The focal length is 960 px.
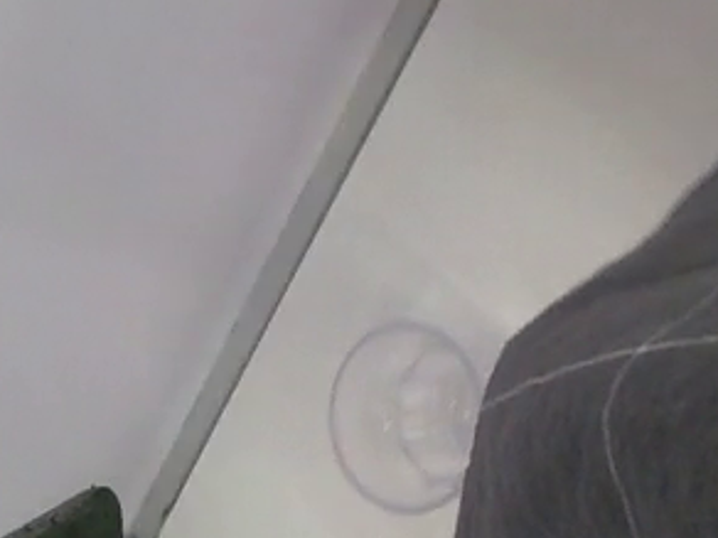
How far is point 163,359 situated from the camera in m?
0.604

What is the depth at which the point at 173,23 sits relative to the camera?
47.3cm

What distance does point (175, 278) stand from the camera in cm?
57.1

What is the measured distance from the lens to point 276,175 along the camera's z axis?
22.73 inches

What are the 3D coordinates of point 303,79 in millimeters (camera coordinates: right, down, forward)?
(-30, -103, 549)

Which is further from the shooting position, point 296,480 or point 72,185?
point 296,480

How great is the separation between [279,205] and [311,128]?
5.0 centimetres

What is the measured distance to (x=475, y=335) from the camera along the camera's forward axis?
49.9 centimetres

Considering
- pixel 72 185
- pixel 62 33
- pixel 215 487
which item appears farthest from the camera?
pixel 215 487

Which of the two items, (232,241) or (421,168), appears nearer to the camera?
(421,168)

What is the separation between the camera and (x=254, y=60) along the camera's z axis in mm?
517

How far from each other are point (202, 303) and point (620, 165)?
272 mm

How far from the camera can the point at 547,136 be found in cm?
48.2

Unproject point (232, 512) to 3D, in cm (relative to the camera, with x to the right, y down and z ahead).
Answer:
(-8.1, 15.6, 60.3)

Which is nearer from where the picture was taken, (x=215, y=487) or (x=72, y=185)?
(x=72, y=185)

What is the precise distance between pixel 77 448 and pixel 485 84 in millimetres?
330

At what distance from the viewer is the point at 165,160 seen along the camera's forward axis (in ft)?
1.694

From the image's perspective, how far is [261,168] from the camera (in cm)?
56.6

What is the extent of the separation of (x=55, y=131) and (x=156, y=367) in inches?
7.42

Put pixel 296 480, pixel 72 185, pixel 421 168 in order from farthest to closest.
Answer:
pixel 296 480 → pixel 421 168 → pixel 72 185

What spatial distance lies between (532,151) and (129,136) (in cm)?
20.1

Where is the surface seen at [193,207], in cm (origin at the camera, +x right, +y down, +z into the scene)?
(-9.2, -3.3, 54.8)

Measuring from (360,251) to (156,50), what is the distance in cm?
15.5
